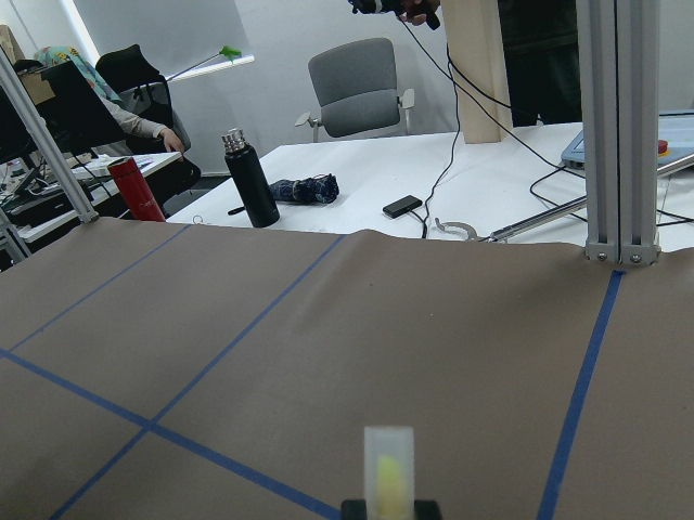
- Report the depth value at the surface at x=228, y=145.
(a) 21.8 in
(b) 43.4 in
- (b)
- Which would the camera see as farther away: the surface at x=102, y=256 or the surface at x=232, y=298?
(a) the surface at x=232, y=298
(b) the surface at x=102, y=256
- (b)
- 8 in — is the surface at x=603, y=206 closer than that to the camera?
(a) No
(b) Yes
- (a)
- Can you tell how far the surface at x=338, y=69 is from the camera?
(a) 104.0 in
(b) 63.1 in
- (a)
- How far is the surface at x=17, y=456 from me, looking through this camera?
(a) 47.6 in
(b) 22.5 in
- (b)
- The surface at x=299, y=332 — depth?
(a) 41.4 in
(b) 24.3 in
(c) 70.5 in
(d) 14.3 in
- (b)
